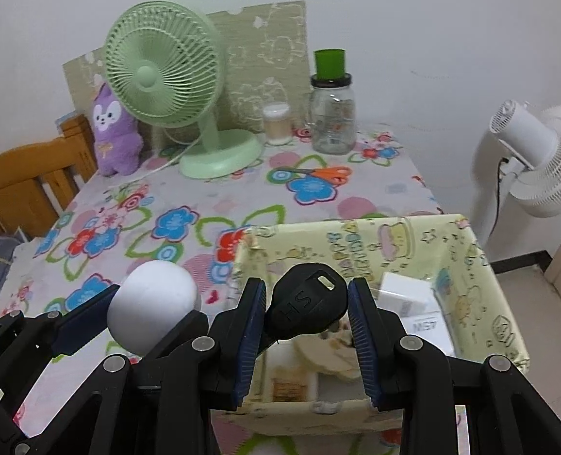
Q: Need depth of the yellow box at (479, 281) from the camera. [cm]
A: Roughly 19 cm.
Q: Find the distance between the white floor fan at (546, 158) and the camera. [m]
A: Roughly 0.44 m.
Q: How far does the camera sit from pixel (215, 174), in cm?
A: Roughly 52 cm.
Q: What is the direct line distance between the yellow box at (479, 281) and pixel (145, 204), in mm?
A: Roughly 501 mm.
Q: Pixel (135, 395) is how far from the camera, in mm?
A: Roughly 68 mm.
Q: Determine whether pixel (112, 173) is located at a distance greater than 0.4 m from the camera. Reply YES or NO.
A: YES.
